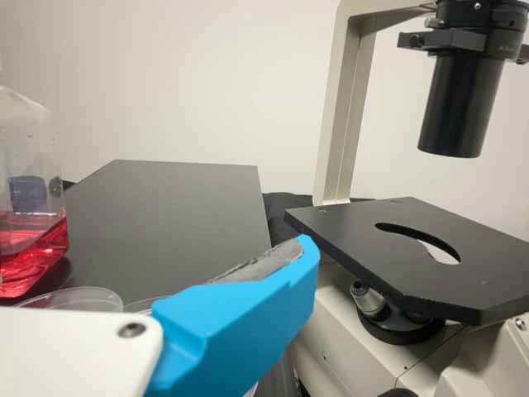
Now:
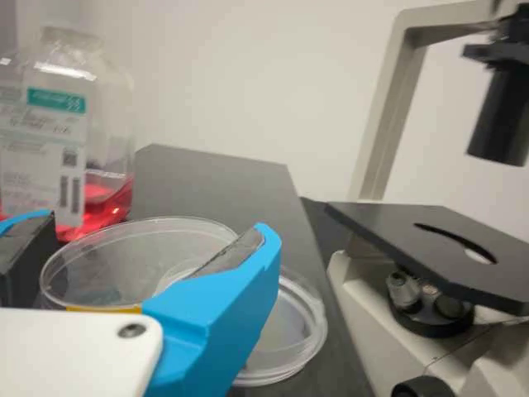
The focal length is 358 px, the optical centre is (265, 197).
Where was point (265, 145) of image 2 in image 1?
[242, 143]
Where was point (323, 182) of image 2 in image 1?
[305, 174]
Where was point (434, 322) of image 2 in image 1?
[403, 329]
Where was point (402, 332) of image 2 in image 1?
[373, 341]
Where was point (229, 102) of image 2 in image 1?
[199, 103]
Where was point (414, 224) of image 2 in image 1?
[377, 225]
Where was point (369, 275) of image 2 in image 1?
[340, 279]
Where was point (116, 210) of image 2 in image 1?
[48, 250]
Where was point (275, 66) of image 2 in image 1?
[242, 62]
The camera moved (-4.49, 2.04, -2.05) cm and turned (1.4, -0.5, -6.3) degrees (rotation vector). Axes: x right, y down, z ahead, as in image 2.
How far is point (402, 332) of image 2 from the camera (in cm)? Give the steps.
In image 1: (373, 341)
Lens distortion: small
Corrected for the turn = (373, 341) rotated by (-1.4, 0.5, 6.3) degrees = (360, 363)
Disparity in x = 360 - 402 = -42 px
Pixels from centre = 360 - 265 = 95 px
Depth = (focal length × move right - pixels from centre × move ahead) / disparity = (358 × (-4.49) - 95 × (-2.05)) / (-42) = (-1607.42 - (-194.75)) / (-42) = -1412.67 / (-42) = 33.6 cm
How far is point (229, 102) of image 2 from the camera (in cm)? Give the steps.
In image 1: (199, 103)
Lens distortion: small
Corrected for the turn = (199, 103) rotated by (-1.4, 0.5, 6.3) degrees = (213, 106)
Disparity in x = 213 - 229 = -16 px
Pixels from centre = 213 - 265 = -52 px
Depth = (focal length × move right - pixels from centre × move ahead) / disparity = (358 × (-4.49) - (-52) × (-2.05)) / (-16) = (-1607.42 - 106.6) / (-16) = -1714.02 / (-16) = 107.1 cm
